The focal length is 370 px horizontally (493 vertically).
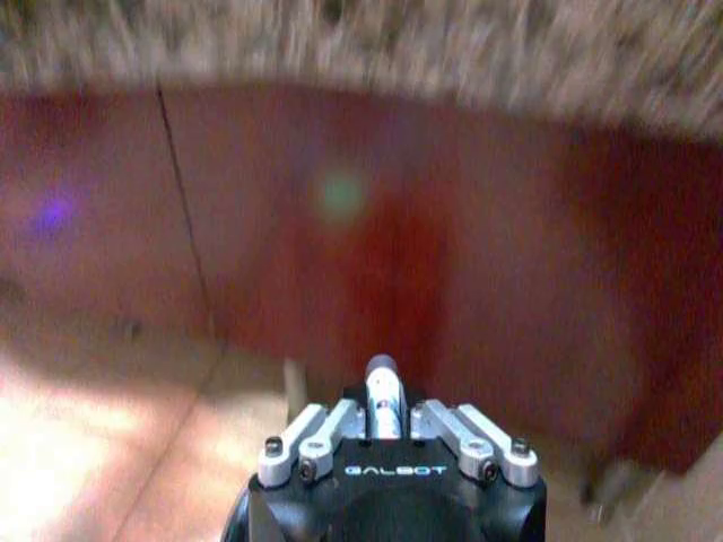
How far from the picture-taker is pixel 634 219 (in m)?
0.351

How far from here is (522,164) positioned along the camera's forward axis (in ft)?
1.168

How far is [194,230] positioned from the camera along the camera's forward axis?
520 millimetres

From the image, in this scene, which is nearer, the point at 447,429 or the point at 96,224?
the point at 447,429

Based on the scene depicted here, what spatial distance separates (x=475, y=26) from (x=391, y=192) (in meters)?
0.150

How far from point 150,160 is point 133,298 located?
242mm

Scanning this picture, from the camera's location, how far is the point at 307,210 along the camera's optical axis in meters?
0.451

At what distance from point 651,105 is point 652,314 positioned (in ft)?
0.592

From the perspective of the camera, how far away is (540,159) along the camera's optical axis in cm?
34.9

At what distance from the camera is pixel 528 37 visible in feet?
0.986

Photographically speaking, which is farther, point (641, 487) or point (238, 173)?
point (641, 487)

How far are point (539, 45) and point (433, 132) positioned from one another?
0.106m

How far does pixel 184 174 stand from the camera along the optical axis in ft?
1.565

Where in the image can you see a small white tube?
[383, 396]

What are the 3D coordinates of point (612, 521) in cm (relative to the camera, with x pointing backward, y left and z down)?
(-66.7, -45.7, 33.3)

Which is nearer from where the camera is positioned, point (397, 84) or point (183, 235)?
point (397, 84)

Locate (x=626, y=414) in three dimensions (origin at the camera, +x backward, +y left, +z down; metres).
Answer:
(-0.466, -0.337, 0.130)

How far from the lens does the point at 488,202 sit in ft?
1.263
